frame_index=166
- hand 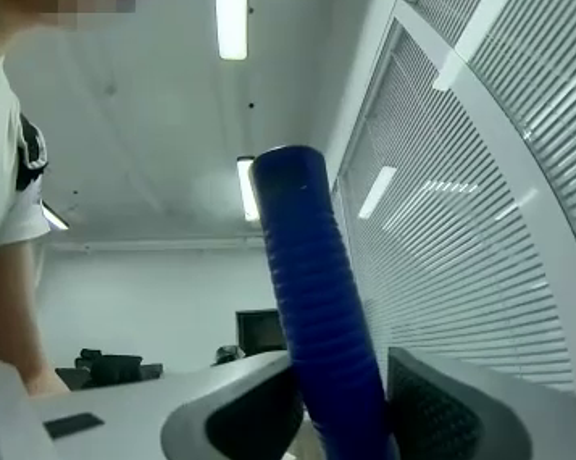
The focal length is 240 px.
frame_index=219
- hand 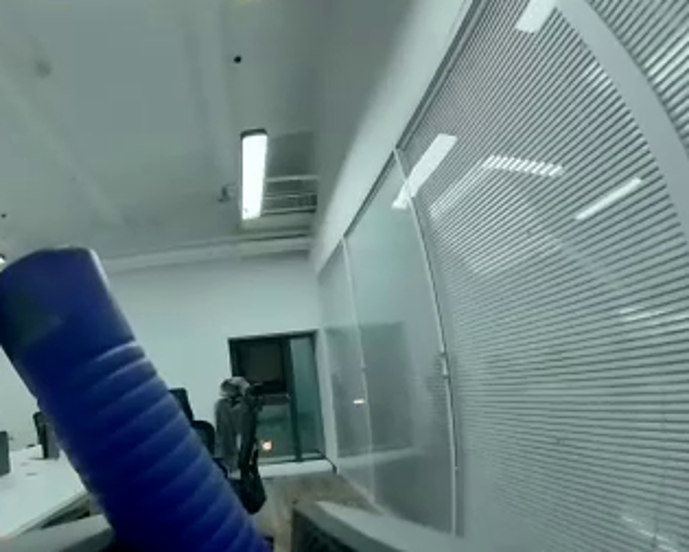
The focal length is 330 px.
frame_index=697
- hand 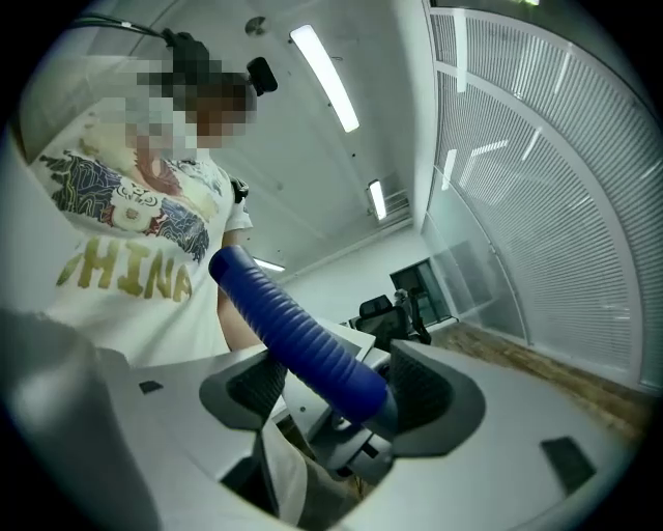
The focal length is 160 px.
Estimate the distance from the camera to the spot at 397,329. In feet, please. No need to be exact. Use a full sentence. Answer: The camera is separated from the spot at 397,329 by 5 ft.
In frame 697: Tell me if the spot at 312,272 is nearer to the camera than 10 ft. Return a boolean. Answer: False
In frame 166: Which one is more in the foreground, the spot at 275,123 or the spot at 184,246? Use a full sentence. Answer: In the depth comparison of the spot at 275,123 and the spot at 184,246, the closer one is the spot at 275,123.
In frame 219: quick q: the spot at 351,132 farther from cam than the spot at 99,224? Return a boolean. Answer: False
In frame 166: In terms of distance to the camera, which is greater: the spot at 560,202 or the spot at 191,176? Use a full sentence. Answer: Given the spot at 560,202 and the spot at 191,176, the farther one from the lens is the spot at 191,176.
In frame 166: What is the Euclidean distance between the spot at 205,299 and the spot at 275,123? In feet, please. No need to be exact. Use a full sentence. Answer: A straight line from the spot at 205,299 to the spot at 275,123 would be 10 ft long.
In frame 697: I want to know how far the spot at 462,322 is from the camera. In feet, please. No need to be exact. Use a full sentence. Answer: The distance between the camera and the spot at 462,322 comes out to 10 ft.
